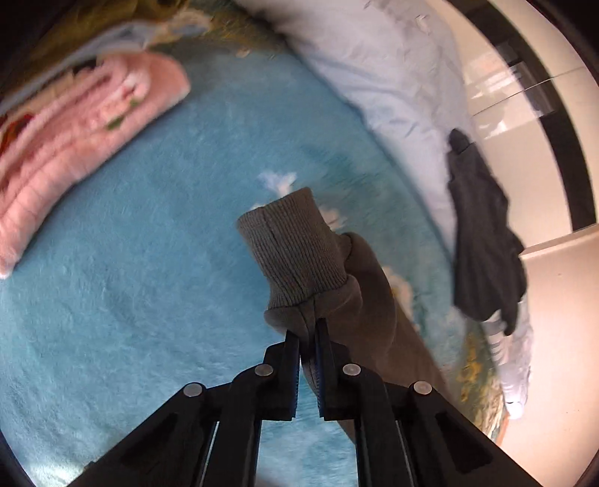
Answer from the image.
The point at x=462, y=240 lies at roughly 296 millimeters from the camera.
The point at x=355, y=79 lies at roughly 245 millimeters from the camera.
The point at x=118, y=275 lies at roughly 112 millimeters from the camera.
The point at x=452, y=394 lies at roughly 273 millimeters from the camera.
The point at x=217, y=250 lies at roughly 153 millimeters from the camera.
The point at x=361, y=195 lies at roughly 244 millimeters from the camera.
